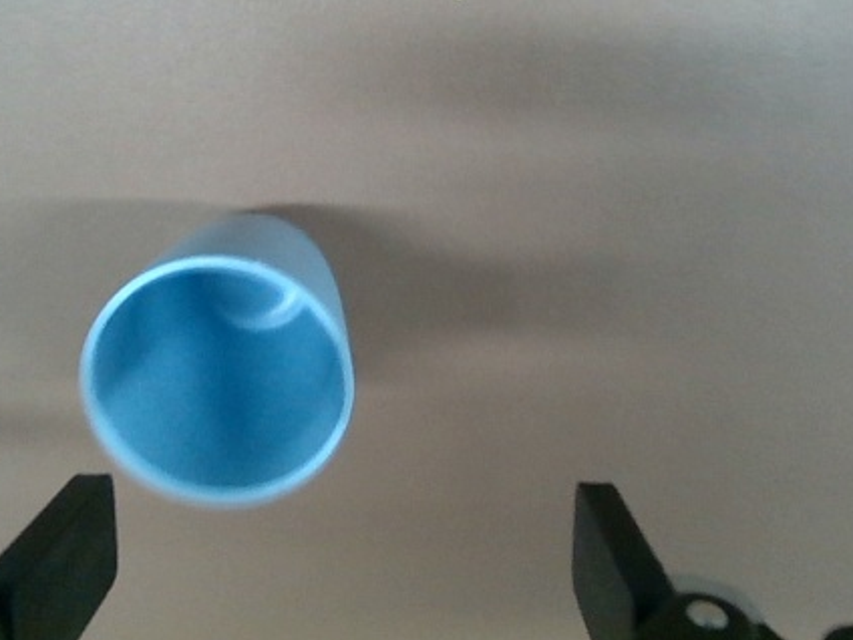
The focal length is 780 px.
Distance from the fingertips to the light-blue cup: 155 millimetres.
